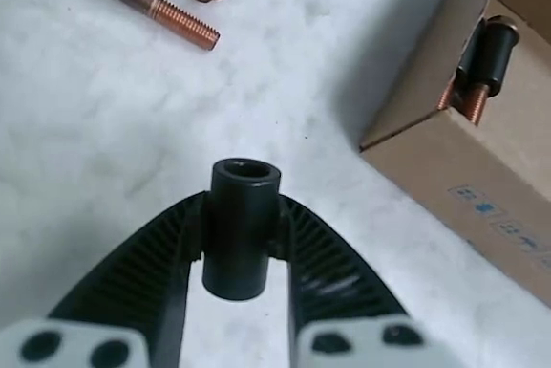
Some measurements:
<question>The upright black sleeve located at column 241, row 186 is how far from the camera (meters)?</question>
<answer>0.111 m.</answer>
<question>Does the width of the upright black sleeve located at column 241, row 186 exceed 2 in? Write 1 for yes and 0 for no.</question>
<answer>0</answer>
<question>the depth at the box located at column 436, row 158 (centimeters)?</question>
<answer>15.7 cm.</answer>
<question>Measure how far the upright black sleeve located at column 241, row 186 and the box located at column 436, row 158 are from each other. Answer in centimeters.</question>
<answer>8.4 cm.</answer>
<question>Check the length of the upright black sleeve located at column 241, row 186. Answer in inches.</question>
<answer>1.6 in.</answer>
